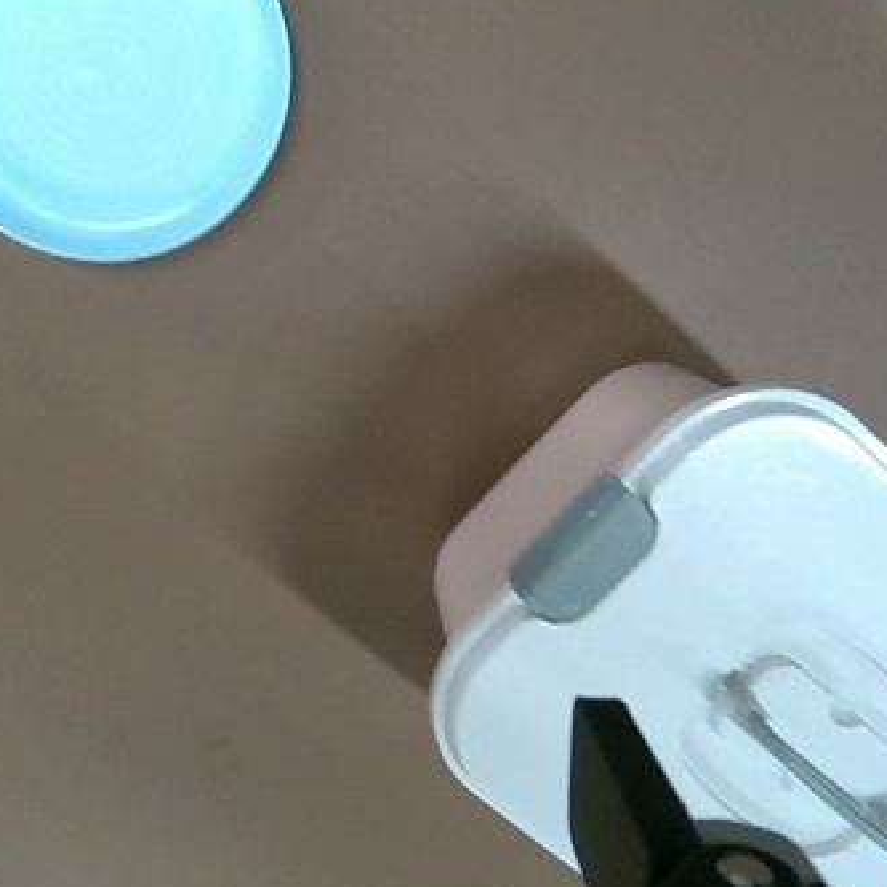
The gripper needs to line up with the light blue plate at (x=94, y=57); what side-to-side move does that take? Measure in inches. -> 4.2 inches to the left
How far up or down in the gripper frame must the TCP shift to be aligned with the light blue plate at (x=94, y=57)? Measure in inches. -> 7.1 inches up
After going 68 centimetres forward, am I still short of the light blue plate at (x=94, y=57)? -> No
